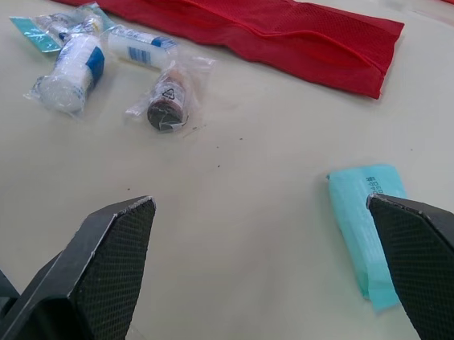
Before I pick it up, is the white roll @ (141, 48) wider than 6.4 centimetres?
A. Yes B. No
B
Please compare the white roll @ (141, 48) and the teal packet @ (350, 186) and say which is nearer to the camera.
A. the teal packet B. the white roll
A
